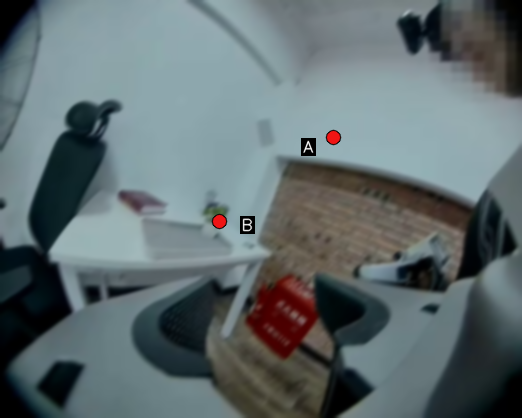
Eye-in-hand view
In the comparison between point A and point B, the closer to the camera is point B.
